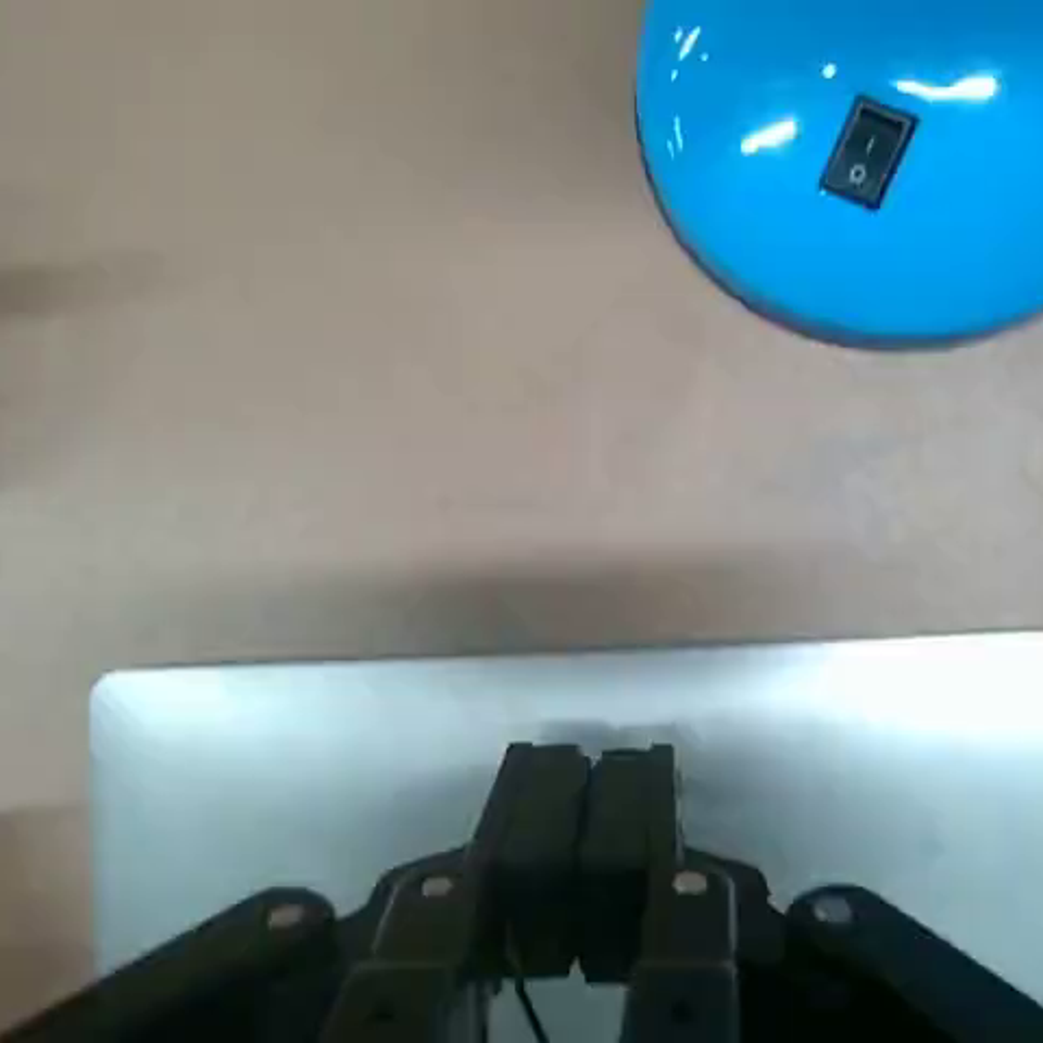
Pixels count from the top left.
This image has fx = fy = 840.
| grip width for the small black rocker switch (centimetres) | 1.4 |
